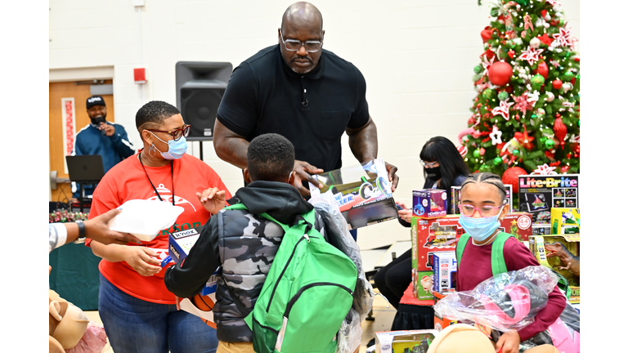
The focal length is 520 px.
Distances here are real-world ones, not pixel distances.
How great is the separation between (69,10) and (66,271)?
3.50 m

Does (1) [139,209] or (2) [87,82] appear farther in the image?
(2) [87,82]

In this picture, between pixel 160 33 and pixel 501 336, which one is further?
pixel 160 33

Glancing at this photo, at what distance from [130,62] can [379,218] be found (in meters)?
5.12

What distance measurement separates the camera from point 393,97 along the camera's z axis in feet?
19.3

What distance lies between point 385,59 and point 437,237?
356cm

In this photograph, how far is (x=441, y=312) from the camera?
1875 mm

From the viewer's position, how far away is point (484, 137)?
5027mm

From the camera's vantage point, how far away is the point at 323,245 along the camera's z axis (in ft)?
5.26

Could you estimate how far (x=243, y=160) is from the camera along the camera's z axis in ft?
7.08

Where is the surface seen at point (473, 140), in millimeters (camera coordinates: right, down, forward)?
(1550, -353, 5047)

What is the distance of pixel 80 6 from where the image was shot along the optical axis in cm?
635

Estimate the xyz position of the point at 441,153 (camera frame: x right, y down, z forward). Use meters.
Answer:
(0.87, -0.16, 3.54)

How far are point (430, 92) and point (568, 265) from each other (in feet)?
11.5

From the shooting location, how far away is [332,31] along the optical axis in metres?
5.95

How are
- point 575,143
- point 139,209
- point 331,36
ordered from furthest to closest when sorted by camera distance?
point 331,36
point 575,143
point 139,209

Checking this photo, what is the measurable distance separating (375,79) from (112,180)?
14.1ft

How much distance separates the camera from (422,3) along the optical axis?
5.71 meters

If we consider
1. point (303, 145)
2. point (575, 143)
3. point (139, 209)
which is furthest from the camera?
point (575, 143)

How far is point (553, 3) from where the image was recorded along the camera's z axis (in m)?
4.82

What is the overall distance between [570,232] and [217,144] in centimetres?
184

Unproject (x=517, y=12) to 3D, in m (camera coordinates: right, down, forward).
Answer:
(1.90, -1.53, 4.86)

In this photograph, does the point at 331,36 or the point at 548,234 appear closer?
the point at 548,234
